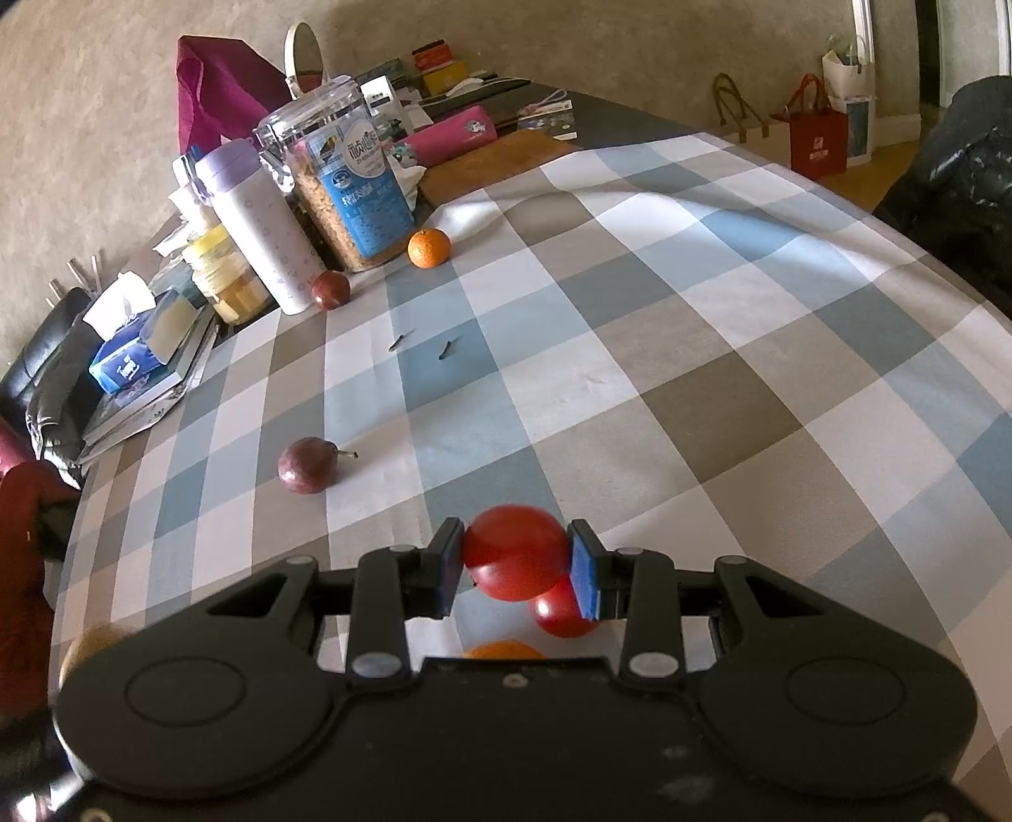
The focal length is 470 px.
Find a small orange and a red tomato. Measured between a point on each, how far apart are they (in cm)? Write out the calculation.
Small orange: pixel (429, 247), depth: about 38.0 cm
Red tomato: pixel (516, 551), depth: about 12.4 cm
Gap in the image plane: about 19.5 cm
Depth gap = 38.0 - 12.4 = 25.6 cm
Straight-line distance = sqrt(gap in the image plane^2 + depth gap^2) = sqrt(19.5^2 + 25.6^2) = 32.2 cm
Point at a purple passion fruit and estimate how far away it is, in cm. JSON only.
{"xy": [307, 465], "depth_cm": 24.9}
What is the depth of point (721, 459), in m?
0.206
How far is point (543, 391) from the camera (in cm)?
26.7
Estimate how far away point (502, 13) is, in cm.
105.2
